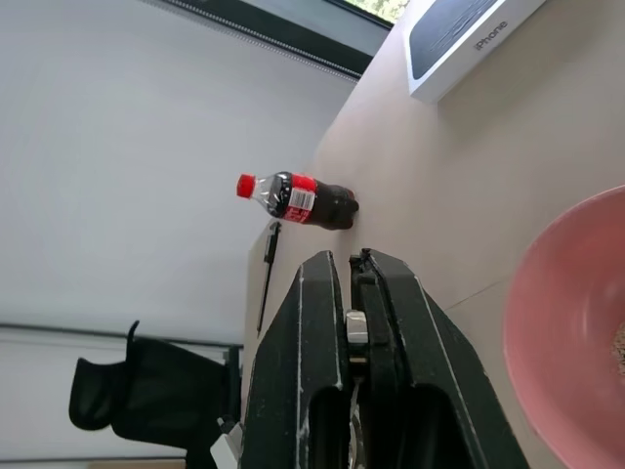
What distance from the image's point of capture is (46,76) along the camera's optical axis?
2.844 feet

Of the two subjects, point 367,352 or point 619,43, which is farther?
point 619,43

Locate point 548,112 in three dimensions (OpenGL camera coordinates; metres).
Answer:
(0.173, 0.087, -0.274)

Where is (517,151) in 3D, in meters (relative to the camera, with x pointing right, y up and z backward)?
(0.160, 0.063, -0.292)

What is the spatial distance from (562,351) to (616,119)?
14.2cm

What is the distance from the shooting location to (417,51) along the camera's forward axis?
395mm

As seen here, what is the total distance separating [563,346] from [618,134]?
0.129 meters

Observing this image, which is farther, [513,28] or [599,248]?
[513,28]

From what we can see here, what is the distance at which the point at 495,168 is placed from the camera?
0.307 meters

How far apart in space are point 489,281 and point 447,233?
0.218 feet

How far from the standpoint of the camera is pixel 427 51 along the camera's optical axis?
378 mm

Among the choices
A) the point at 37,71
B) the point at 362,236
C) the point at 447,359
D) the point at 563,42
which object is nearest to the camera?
the point at 447,359

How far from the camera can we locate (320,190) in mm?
485

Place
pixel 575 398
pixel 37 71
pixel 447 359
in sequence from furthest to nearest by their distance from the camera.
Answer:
pixel 37 71
pixel 575 398
pixel 447 359

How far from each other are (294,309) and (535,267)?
194mm

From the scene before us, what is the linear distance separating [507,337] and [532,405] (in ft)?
0.111

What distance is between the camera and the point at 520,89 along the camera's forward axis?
30.2 cm

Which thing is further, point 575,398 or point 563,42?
point 563,42

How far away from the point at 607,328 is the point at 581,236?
1.99 inches

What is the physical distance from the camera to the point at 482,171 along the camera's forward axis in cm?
31.9

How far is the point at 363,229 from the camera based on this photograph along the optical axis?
484 mm

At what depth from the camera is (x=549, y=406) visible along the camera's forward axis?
185 mm

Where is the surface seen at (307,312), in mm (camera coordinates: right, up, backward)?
(0, -14, -68)
